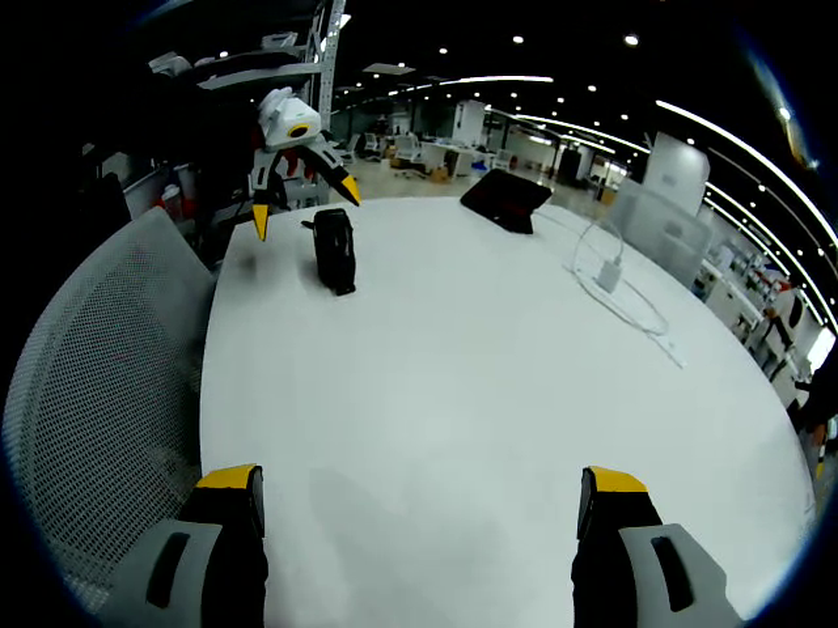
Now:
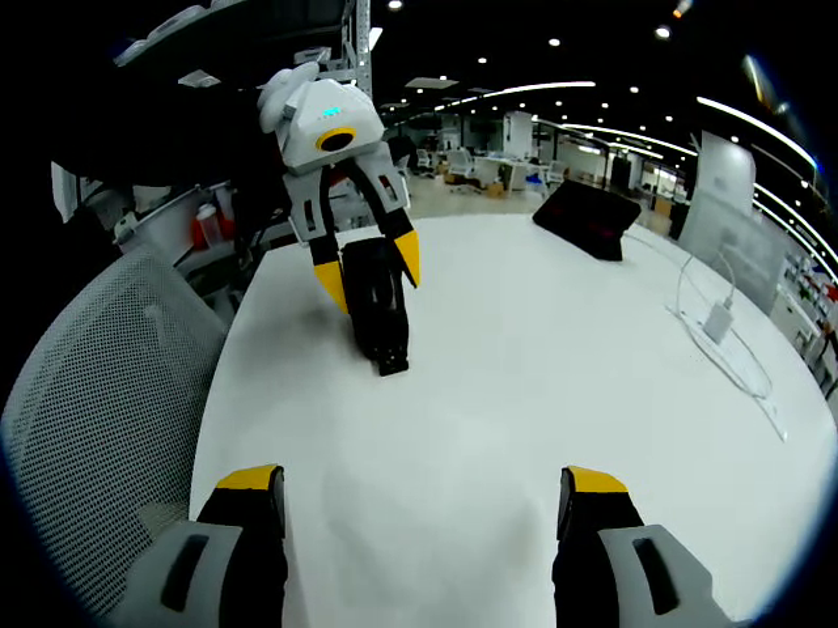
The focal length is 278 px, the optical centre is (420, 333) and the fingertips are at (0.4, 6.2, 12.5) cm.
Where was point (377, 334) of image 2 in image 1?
[334, 270]
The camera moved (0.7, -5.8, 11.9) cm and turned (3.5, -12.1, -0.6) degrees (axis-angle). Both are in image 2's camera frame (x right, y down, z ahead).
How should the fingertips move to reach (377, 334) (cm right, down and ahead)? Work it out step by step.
Same point in image 1: (334, 270)
Lens distortion: too large to triangulate
Depth by eye ≈ 21.4 cm
Right of the camera = (x - centre x) × depth / focal length = (377 - 420) × 21.4 / 278 = -3.3 cm
Down from the camera = (y - centre y) × depth / focal length = (334 - 333) × 21.4 / 278 = 0.1 cm
From the fingertips = (right, down, depth) - fingertips = (-3.3, 0.1, 21.4) - (0.4, 6.2, 12.5) = (-3.7, -6.1, 8.9) cm
If I closed now, would that point be between the fingertips? no
